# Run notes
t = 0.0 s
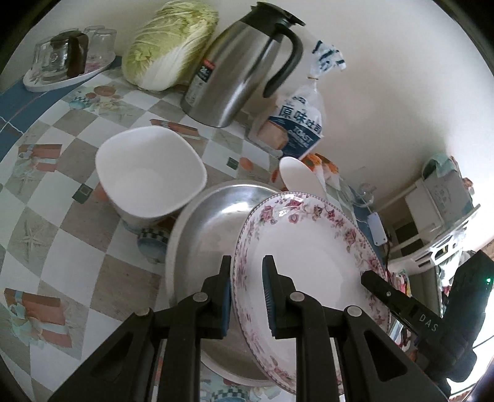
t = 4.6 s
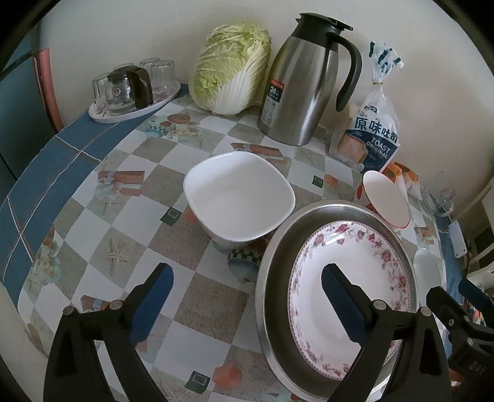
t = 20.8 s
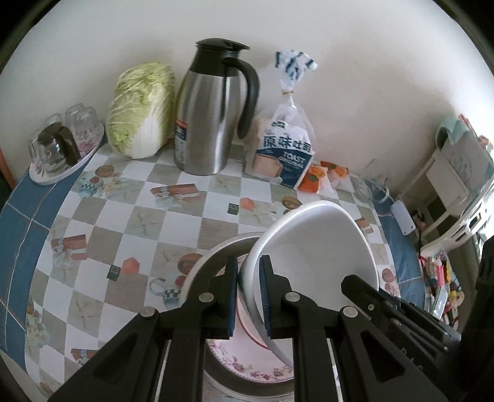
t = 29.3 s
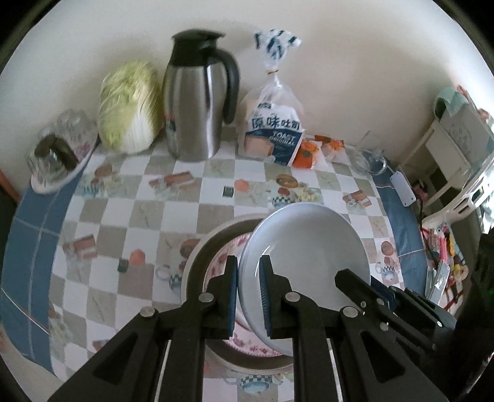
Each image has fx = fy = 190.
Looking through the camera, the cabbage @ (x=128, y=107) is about 0.256 m away.
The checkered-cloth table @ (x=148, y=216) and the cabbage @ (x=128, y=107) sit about 0.211 m from each other.
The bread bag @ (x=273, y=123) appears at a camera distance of 0.333 m.
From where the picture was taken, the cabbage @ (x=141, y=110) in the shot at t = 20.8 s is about 0.267 m away.
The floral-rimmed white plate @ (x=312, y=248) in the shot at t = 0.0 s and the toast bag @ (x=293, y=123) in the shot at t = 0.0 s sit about 0.269 m from each other.
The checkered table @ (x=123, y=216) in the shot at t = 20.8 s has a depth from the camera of 0.291 m.
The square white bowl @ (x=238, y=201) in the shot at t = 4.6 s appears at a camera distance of 0.258 m.
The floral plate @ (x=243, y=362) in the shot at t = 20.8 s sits 0.178 m from the camera.
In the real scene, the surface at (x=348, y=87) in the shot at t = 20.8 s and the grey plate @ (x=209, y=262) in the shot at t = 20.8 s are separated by 0.503 m, point to point.
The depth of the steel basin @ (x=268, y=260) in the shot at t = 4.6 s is 0.158 m.
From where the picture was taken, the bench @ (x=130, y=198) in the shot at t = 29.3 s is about 0.329 m away.
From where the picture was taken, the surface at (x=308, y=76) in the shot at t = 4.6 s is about 0.250 m away.
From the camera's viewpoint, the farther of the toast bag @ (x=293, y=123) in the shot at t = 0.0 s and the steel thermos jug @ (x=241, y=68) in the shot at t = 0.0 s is the toast bag.
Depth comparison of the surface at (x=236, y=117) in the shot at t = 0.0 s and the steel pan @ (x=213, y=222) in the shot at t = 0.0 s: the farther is the surface at (x=236, y=117) in the shot at t = 0.0 s.
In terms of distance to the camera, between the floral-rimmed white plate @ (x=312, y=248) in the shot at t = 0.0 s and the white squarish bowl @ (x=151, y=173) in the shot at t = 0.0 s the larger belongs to the white squarish bowl.
